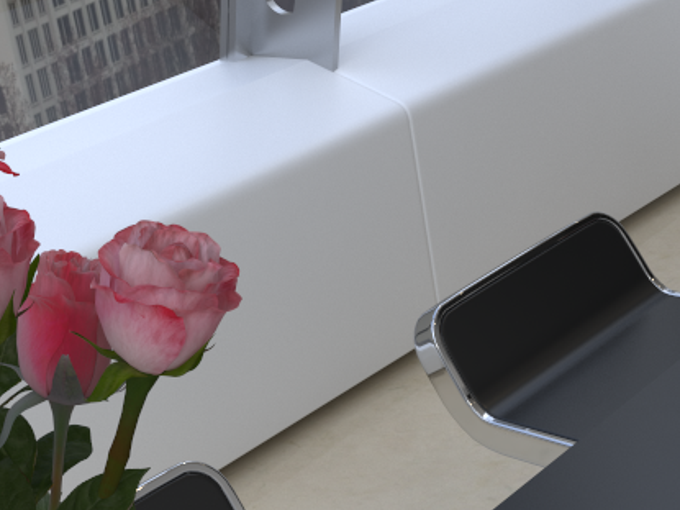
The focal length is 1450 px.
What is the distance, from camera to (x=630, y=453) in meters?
1.37

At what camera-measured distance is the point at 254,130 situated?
3.24m

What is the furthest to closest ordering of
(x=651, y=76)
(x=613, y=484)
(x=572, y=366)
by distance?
(x=651, y=76)
(x=572, y=366)
(x=613, y=484)

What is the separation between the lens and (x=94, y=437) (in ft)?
9.41

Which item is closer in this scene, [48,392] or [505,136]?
[48,392]

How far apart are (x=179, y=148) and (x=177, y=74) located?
0.47 m

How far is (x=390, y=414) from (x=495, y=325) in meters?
1.60

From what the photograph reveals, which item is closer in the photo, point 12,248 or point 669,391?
point 12,248

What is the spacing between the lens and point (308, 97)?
3.39m

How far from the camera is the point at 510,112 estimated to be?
3669mm

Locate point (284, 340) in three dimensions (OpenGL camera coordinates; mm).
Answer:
(-123, -185, -3207)

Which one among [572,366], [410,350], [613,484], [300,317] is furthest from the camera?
[410,350]

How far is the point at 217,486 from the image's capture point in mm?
1495

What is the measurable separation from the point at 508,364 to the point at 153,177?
1.43 meters

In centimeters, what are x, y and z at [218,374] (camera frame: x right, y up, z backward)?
(-26, -25, -308)

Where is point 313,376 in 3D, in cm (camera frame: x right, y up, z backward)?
(-6, -27, -329)

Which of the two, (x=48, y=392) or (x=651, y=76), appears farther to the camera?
(x=651, y=76)

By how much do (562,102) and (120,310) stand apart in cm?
336

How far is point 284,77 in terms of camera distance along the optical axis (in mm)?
3464

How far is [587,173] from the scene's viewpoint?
394cm

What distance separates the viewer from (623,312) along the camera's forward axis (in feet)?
6.24

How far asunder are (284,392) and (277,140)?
0.56 meters

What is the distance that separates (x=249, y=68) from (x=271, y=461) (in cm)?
97
